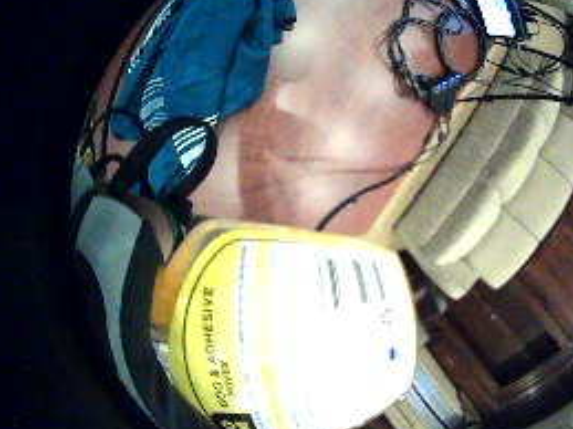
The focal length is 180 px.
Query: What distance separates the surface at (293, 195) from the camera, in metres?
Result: 0.320 m
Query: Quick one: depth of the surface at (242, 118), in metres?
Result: 0.234 m
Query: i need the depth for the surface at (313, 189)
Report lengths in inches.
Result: 12.3 in
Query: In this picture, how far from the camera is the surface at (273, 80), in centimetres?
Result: 20.4 cm
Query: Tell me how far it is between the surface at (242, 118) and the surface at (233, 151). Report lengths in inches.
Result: 2.0 in
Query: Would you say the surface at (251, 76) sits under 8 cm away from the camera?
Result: No
